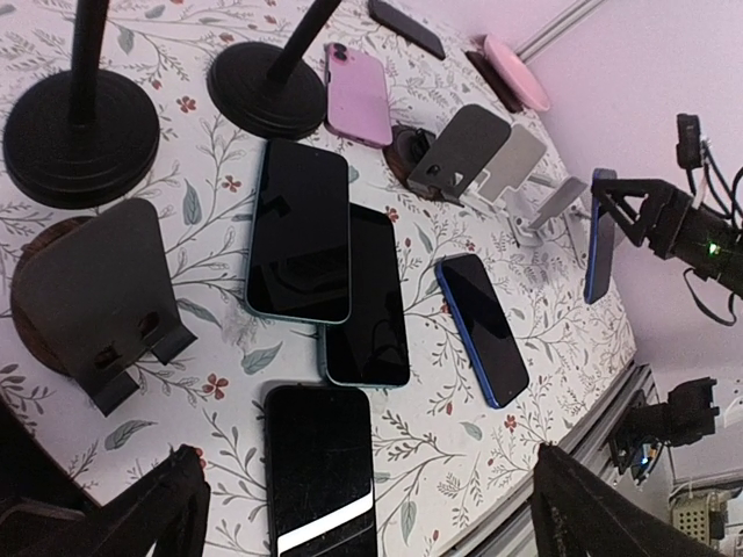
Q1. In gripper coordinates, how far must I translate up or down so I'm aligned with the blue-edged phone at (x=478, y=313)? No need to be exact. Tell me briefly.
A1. Move the gripper 4 inches down.

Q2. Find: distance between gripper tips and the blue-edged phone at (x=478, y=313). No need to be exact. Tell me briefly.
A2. Looks like 11 inches.

